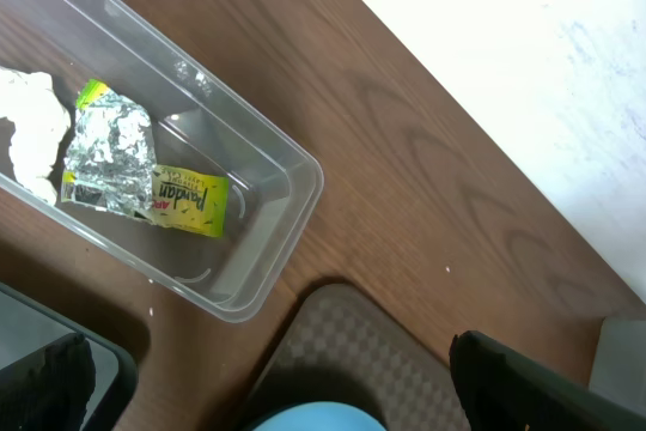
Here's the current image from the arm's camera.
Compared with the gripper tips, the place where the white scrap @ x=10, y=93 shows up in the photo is higher.
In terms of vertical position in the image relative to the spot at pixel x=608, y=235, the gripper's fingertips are further down.
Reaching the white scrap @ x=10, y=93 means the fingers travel 7.2 inches left, 1.2 inches up and 8.3 inches forward.
